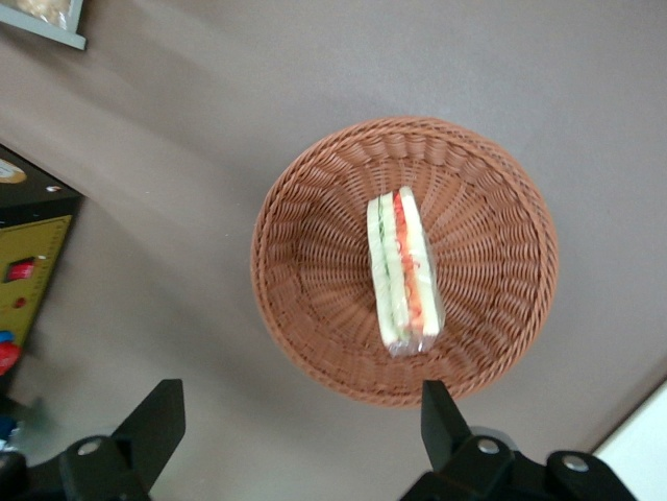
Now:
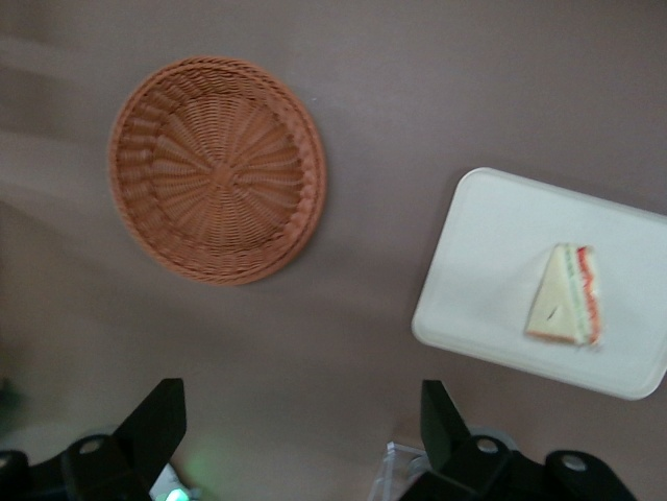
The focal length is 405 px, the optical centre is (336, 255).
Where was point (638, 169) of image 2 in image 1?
out of view
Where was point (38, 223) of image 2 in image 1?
[131, 238]
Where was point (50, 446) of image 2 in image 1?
hidden
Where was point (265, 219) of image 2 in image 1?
hidden
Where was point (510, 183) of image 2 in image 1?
out of view
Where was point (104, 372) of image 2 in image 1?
hidden
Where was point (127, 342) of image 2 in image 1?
[196, 403]
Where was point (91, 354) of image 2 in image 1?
hidden
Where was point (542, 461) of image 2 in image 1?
on the gripper
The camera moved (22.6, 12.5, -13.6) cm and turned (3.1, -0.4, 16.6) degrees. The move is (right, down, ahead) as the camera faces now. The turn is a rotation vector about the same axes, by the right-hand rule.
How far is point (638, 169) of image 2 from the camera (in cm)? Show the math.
Match in image 1: out of view, so can't triangulate
Estimated depth ≈ 53.9 cm
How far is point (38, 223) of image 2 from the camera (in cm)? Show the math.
Match in image 1: (131, 238)
Lens distortion: small
Without the rotation = (131, 238) rotated by (-3.1, 0.4, -16.6) degrees = (141, 318)
Parallax in x = 141 - 38 = 103 px
Pixels from centre = 141 - 336 = -195 px
Depth = (focal length × move right - pixels from centre × move ahead) / parallax = (405 × 22.6 - (-195) × (-13.6)) / 103 = (9153 - 2652) / 103 = 6501 / 103 = 63.1 cm
